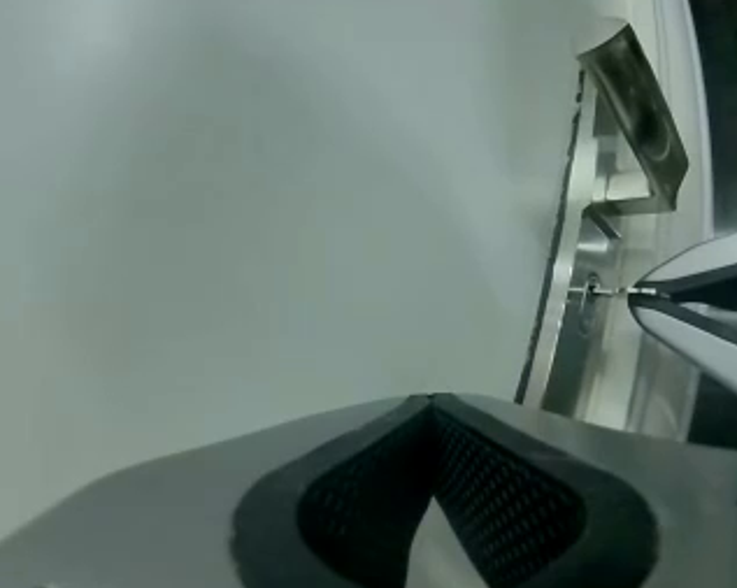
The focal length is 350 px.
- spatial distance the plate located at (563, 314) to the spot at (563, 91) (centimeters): 14.7
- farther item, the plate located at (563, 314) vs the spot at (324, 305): plate located at (563, 314)
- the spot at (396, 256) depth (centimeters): 13.2
